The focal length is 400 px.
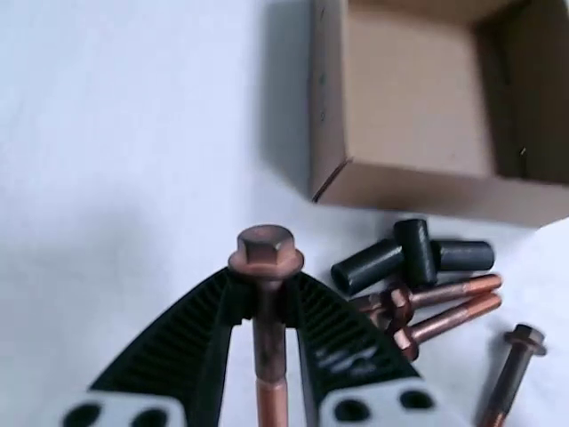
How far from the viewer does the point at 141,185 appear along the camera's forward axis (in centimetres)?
20.0

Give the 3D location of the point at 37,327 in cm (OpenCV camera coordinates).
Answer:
(-10.2, 5.1, 17.2)

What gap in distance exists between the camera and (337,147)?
185 millimetres

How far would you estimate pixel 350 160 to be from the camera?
6.83 inches

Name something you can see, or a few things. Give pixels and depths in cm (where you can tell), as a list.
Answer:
- cardboard box (428,192): 20.4 cm
- copper bolt (266,251)

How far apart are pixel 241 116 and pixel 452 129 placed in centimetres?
13.5

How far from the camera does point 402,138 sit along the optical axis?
0.806ft

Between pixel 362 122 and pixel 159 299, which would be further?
pixel 362 122

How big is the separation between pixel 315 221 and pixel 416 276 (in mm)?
58

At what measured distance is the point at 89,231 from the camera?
188 millimetres

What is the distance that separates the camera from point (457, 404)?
8.15 inches

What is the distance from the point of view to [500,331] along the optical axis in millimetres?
226

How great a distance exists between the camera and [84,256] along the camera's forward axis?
0.184 metres

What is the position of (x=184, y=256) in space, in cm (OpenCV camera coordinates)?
(-4.5, 2.3, 19.5)

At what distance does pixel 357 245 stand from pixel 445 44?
6.34 inches

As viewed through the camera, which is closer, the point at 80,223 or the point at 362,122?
the point at 80,223

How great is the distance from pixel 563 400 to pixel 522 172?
13.5 cm
